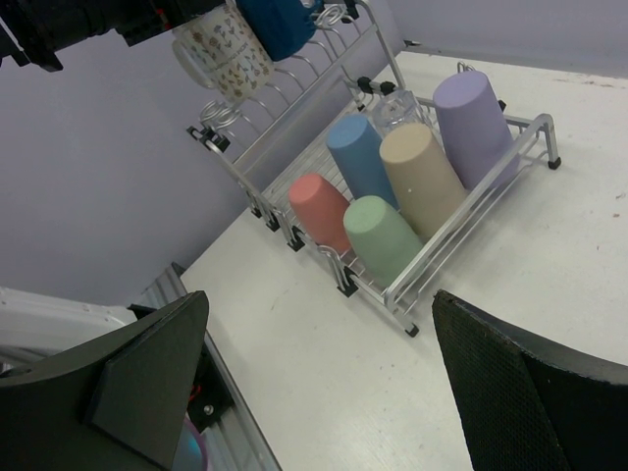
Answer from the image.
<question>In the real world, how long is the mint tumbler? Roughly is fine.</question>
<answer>Around 9 cm.</answer>
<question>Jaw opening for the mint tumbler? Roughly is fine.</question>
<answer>Around 7 cm.</answer>
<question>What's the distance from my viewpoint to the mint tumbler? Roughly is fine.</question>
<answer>Around 42 cm.</answer>
